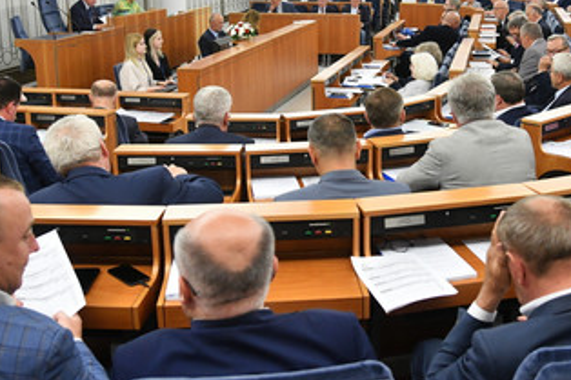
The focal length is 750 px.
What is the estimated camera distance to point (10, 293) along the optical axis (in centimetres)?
201

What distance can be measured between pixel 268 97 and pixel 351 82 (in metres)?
2.02

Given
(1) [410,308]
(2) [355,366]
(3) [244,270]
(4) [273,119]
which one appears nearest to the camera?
(2) [355,366]

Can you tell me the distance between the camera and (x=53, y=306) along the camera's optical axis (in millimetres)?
2387

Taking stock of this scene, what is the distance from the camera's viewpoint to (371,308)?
2600mm

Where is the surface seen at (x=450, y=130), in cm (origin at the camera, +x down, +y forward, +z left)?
(-34, 411, -92)

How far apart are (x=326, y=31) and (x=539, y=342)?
10984 millimetres

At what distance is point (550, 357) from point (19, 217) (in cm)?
131

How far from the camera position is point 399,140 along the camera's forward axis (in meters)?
3.83

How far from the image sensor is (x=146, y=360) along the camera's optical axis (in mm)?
1724

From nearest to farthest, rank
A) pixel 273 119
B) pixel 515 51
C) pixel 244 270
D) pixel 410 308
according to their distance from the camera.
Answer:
pixel 244 270 → pixel 410 308 → pixel 273 119 → pixel 515 51

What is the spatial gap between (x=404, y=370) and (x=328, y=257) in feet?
2.08

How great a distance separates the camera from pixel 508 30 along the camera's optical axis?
9135 millimetres

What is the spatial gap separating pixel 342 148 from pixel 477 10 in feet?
34.2

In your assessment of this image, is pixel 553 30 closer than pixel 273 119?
No

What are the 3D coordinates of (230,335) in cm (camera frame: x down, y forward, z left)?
(32, 169, 12)

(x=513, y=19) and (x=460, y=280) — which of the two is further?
(x=513, y=19)

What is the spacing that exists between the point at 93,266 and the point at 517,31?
7104 millimetres

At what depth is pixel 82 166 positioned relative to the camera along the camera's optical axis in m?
3.17

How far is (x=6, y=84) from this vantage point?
4.34m

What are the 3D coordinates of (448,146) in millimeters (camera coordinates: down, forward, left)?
(-205, 3452, -764)

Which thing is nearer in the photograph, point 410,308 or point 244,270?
point 244,270

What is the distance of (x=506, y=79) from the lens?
479cm
